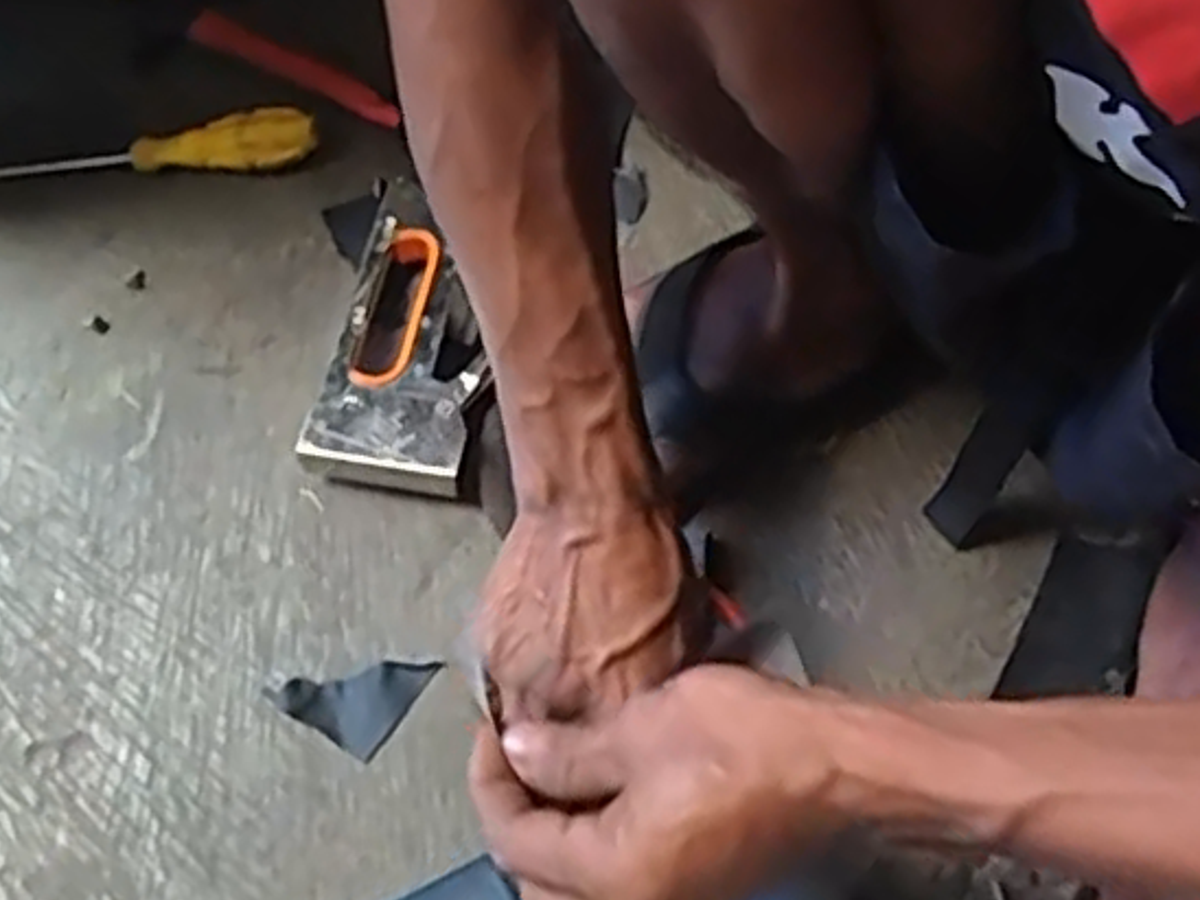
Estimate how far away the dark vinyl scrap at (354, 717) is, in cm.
57.7
